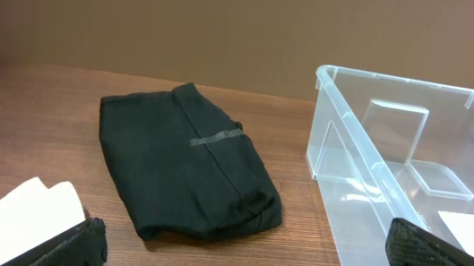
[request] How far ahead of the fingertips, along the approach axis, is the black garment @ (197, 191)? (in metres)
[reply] Approx. 0.165 m.
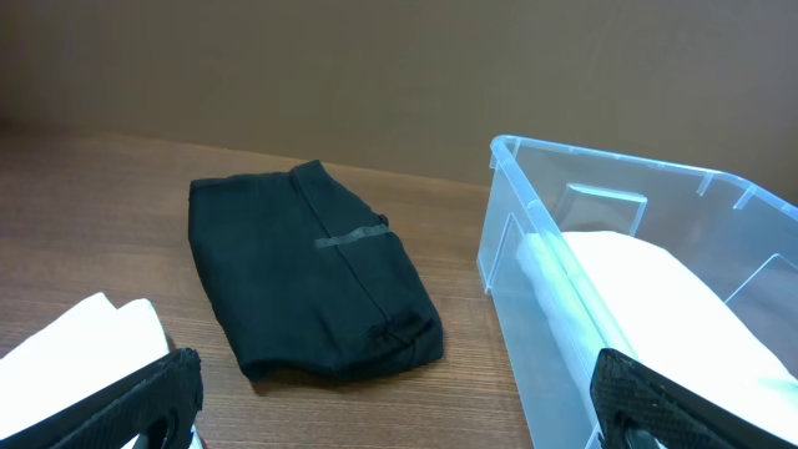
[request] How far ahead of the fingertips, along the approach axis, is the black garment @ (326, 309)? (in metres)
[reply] Approx. 0.167 m.
